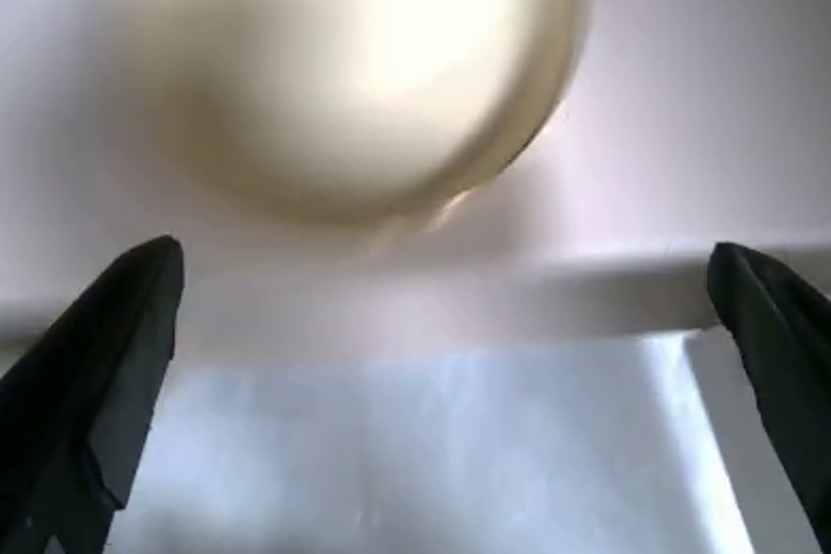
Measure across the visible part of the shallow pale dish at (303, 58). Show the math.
Physical size ≈ 17.2 cm
Edge pixels: (131, 58), (576, 58)
Apparent size = 576 − 131 = 445 px
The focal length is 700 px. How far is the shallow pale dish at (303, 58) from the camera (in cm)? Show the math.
Depth = focal length × physical size ÷ apparent size = 700 × 17.2 ÷ 445 = 27.1 cm
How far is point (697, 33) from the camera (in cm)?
25.0
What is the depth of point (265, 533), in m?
0.63
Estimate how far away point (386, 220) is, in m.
0.26
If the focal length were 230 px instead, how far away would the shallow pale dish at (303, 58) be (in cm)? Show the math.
Depth = focal length × physical size ÷ apparent size = 230 × 17.2 ÷ 445 = 8.9 cm
